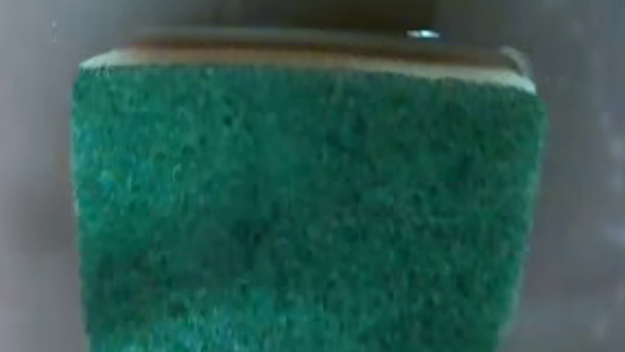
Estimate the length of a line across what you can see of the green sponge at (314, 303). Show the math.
Physical span ~ 5.4 cm
Edges: (86, 303), (512, 303)
Span in the image = 512 - 86 = 426 px
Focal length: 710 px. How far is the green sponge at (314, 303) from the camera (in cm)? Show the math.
Depth = focal length * physical span / span in the image = 710 * 5.4 / 426 = 9.0 cm
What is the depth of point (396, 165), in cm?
8.3
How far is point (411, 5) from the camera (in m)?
0.105
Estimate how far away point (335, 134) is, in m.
0.083
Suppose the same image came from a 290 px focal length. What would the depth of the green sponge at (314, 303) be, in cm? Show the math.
Depth = focal length * physical span / span in the image = 290 * 5.4 / 426 = 3.7 cm
